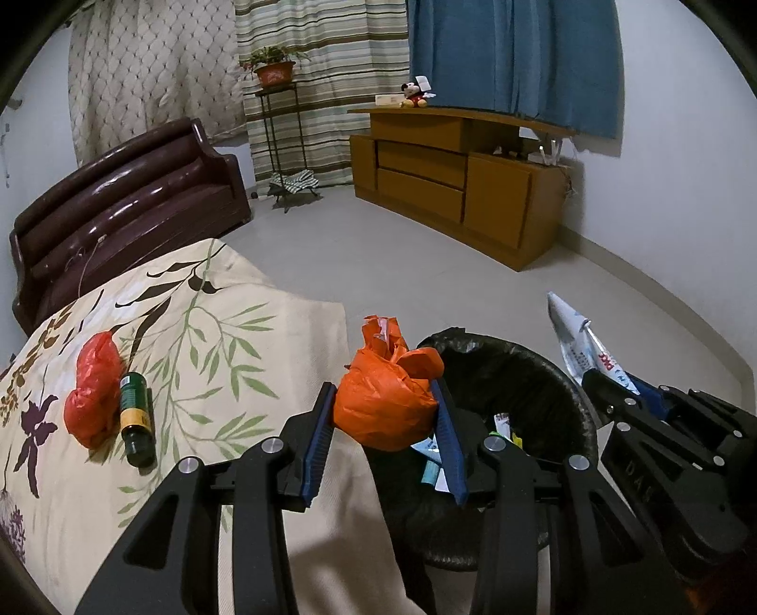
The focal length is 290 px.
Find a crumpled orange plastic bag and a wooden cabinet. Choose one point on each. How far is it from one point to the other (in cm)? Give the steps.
Crumpled orange plastic bag: pixel (386, 402), depth ≈ 9.7 cm
Wooden cabinet: pixel (454, 185), depth ≈ 126.5 cm
Gap across the image ≈ 75.3 cm
Depth gap = 126.5 − 9.7 = 116.8 cm
Straight-line distance = √(gap across the image² + depth gap²) = √(75.3² + 116.8²) = 139.0 cm
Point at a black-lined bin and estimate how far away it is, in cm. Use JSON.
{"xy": [544, 360], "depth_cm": 28.3}
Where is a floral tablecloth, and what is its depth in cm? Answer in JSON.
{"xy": [213, 331], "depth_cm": 19.9}
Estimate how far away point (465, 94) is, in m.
1.342
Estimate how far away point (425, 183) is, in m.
1.410
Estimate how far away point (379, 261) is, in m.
1.356
